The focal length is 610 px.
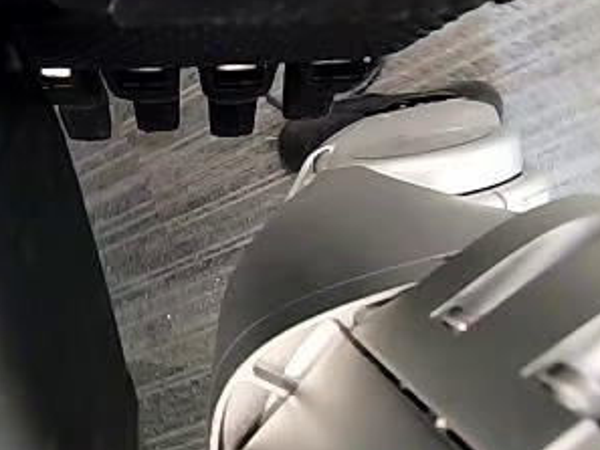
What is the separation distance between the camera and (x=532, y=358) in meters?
0.09

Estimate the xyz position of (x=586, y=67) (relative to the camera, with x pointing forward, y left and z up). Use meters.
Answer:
(0.565, -0.233, 0.131)

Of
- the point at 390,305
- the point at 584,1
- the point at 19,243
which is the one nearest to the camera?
the point at 19,243

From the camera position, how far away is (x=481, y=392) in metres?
0.09

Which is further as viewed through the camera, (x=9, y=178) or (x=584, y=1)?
(x=584, y=1)

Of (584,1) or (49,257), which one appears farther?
(584,1)

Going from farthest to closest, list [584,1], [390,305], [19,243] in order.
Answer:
[584,1] > [390,305] > [19,243]

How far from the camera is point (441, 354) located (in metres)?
0.10

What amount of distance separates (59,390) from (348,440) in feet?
0.19

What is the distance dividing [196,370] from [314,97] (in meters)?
0.53

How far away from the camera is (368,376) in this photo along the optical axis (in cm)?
10.8

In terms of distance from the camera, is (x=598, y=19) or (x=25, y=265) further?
(x=598, y=19)

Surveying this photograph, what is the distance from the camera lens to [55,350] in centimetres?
5.7

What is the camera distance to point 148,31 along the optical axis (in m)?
0.08

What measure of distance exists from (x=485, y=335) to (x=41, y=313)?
0.07 meters

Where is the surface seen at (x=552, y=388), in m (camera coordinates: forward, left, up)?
(0.088, -0.033, -0.022)

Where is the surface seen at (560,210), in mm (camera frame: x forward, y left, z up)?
(115, -44, 2)

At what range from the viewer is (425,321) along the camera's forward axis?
107 millimetres

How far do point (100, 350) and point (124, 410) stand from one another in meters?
0.01

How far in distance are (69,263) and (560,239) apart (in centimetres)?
7.8

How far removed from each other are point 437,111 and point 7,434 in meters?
0.48

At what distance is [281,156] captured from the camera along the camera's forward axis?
0.59 meters

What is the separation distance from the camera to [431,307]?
10.9 centimetres
